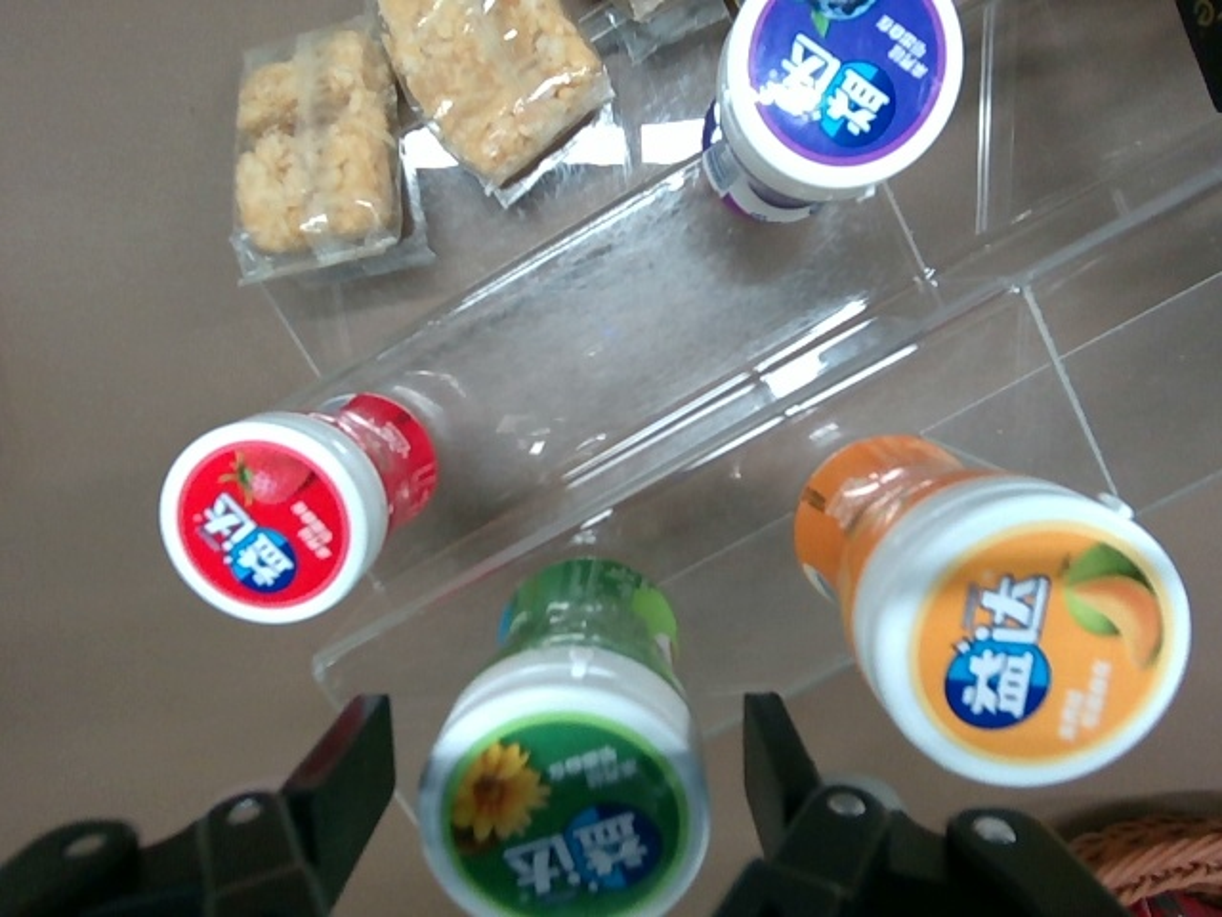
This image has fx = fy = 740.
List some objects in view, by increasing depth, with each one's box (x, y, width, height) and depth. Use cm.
1. orange gum bottle: [794, 436, 396, 349], 12.6 cm
2. brown woven basket: [1069, 814, 153, 92], 33.0 cm
3. clear plastic tray: [269, 0, 953, 791], 34.8 cm

